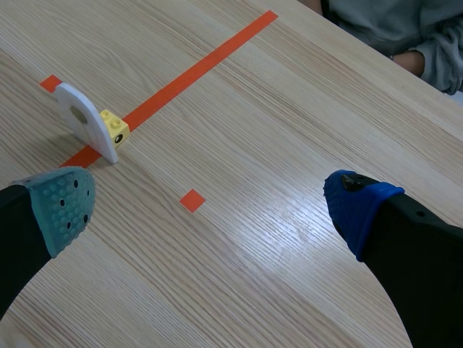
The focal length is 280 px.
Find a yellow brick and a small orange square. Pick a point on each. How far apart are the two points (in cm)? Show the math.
Yellow brick: at (118, 128), depth: about 30.0 cm
Small orange square: at (192, 201), depth: about 30.7 cm
Gap in the image plane: about 11.0 cm
Depth gap = 30.7 - 30.0 = 0.7 cm
Total distance = sqrt(gap in the image plane^2 + depth gap^2) = sqrt(11.0^2 + 0.7^2) = 11.0 cm
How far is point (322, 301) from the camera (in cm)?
28.7
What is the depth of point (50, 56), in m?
0.354
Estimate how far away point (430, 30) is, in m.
0.640
